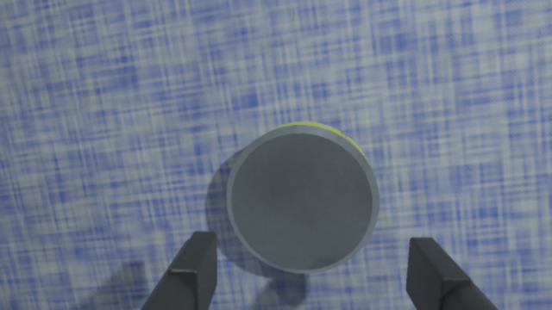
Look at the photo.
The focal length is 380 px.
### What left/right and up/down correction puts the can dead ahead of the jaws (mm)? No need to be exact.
left by 1, then up by 7

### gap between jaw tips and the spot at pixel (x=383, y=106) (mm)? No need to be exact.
117

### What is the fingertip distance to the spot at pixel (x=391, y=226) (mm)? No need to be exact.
106

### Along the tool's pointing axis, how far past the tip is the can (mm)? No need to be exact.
60

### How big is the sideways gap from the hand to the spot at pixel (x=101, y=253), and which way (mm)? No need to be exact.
left by 142

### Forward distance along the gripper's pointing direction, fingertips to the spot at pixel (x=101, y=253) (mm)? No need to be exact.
110

